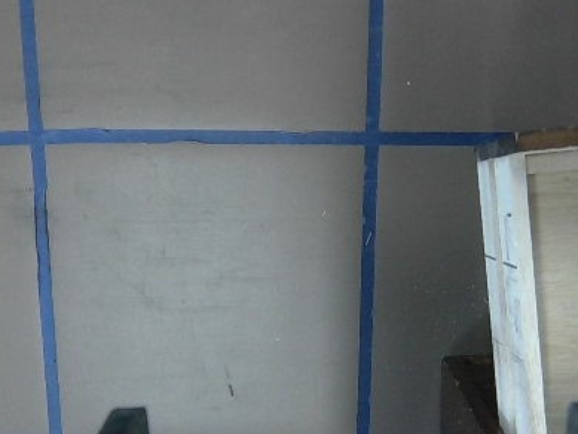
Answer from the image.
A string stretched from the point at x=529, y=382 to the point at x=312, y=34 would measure 11 inches.
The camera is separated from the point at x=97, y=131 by 20 inches.
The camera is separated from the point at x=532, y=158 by 15 inches.
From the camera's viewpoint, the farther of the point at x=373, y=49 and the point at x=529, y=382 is the point at x=373, y=49.
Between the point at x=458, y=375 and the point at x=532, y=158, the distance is 7 inches.
